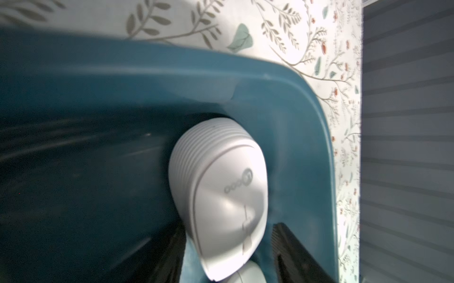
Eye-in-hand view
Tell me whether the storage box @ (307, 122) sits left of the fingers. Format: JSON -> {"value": false}
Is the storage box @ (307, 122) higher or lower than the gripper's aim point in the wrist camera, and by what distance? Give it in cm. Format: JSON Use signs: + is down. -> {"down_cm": -5.8}
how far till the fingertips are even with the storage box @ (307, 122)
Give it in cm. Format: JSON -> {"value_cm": 1.8}
